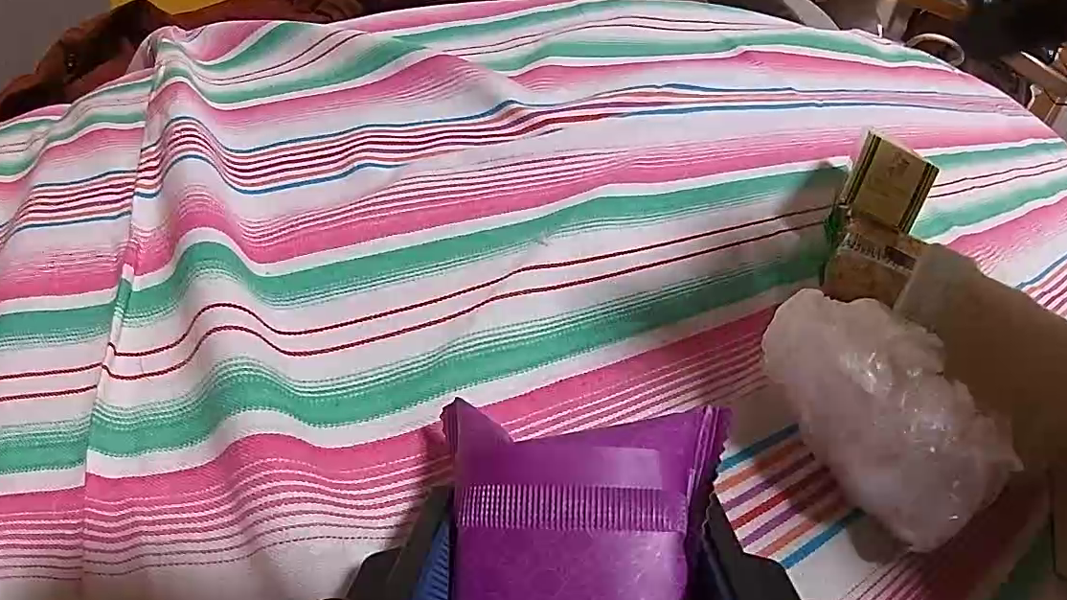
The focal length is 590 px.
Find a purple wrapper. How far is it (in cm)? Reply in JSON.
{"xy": [577, 527], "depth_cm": 9.4}
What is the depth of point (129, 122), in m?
0.20
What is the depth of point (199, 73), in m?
0.22
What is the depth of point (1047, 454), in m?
0.12
